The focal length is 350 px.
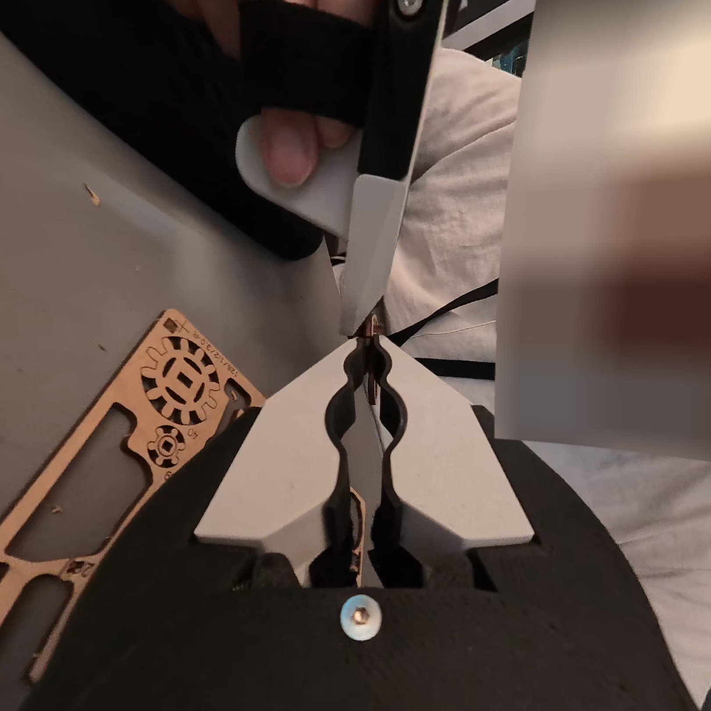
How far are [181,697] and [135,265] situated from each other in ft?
0.387

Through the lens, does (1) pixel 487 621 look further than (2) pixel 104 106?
No

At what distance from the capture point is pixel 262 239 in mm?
193

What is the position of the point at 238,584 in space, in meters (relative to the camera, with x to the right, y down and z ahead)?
(-0.019, 0.038, 0.058)

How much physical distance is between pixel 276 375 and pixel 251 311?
33mm

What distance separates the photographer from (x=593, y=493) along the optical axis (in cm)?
25.6

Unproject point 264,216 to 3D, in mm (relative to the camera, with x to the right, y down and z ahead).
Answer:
(-44, -68, 180)

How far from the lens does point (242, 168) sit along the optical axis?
0.124m

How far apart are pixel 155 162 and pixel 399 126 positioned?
97 millimetres

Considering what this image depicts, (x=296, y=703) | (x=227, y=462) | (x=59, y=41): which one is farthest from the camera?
(x=59, y=41)

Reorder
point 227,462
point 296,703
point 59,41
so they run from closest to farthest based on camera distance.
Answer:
point 296,703 → point 227,462 → point 59,41

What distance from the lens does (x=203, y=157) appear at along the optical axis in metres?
0.146

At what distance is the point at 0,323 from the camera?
8.5cm

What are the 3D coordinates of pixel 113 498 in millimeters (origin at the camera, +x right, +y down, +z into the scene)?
(-64, 38, 95)

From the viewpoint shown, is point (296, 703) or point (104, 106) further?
point (104, 106)

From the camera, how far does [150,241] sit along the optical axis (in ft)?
0.426

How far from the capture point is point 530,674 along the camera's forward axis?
0.136 ft

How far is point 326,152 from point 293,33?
0.094ft

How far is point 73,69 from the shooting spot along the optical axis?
0.367ft

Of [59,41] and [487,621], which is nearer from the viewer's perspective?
[487,621]

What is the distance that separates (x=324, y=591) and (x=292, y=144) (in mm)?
115

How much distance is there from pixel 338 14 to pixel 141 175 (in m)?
0.086

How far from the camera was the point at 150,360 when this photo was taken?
11.3cm
